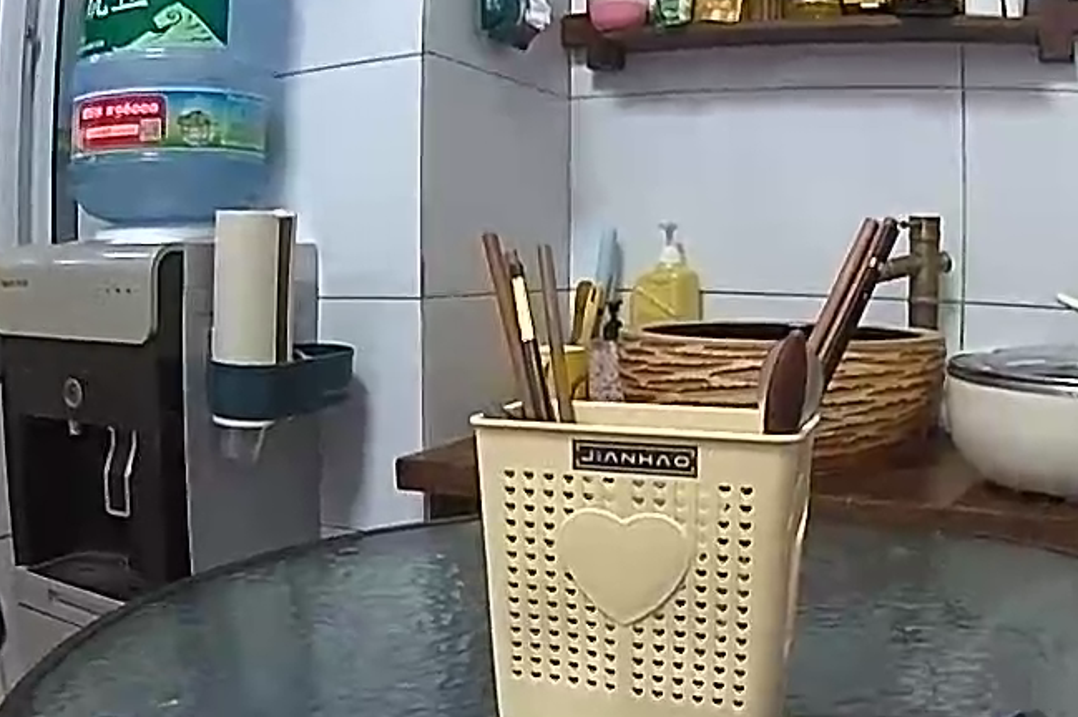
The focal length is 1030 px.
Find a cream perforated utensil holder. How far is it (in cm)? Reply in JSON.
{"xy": [645, 533], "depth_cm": 42.1}
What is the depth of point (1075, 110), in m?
1.221
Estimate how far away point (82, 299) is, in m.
1.070
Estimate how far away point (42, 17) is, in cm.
121.7
